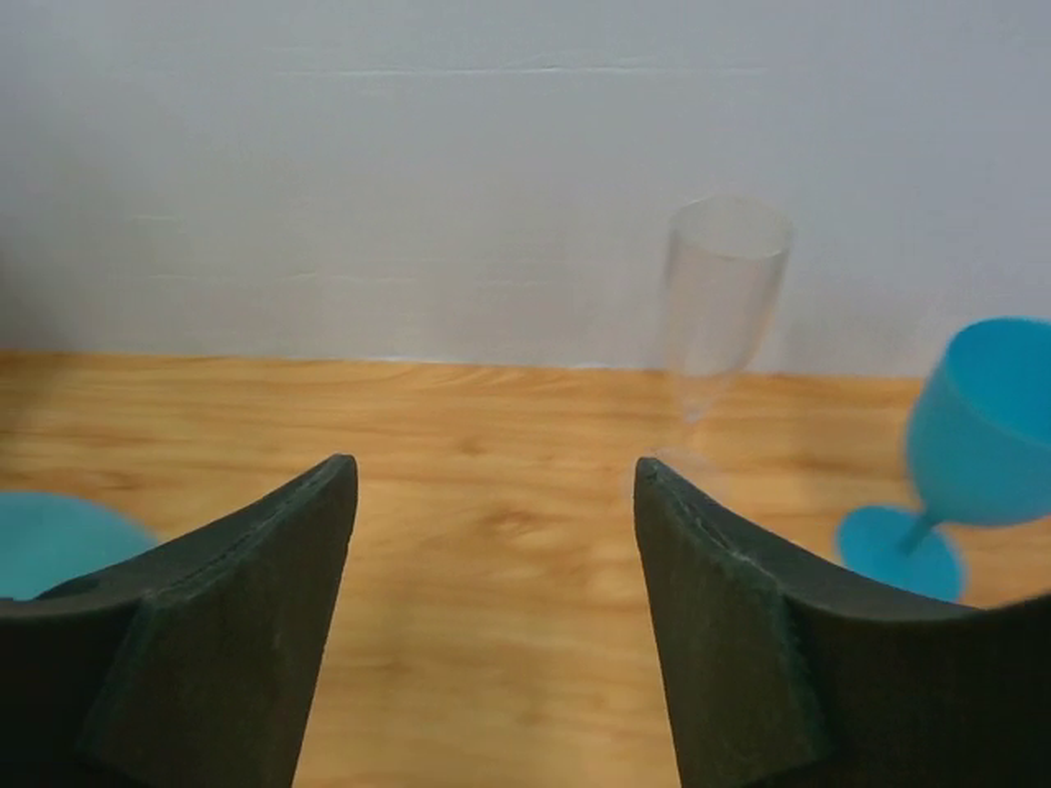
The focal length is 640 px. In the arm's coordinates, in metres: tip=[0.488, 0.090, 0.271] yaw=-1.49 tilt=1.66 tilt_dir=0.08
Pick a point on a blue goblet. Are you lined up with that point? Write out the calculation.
Blue goblet: at (986, 427)
Where the gripper would land if lowered straight down: (527, 778)
Offset right in the image ~ 0.201 m
Offset up in the image ~ 0.089 m
Image right, in the arm's axes = (cos(yaw), sin(yaw)) = (cos(-1.49), sin(-1.49)) = (0.081, -0.997)
Image up, in the arm's axes = (-sin(yaw), cos(yaw)) = (0.997, 0.081)
Move = offset right * image right + offset up * image up = 0.201 * (0.081, -0.997) + 0.089 * (0.997, 0.081) = (0.105, -0.193) m
Goal = tip + move = (0.488, 0.090) + (0.105, -0.193) = (0.593, -0.103) m
Distance to move = sqrt(0.105**2 + (-0.193)**2) = 0.220 m
Lined up (within 0.02 m)? 0.220 >= 0.02, so no
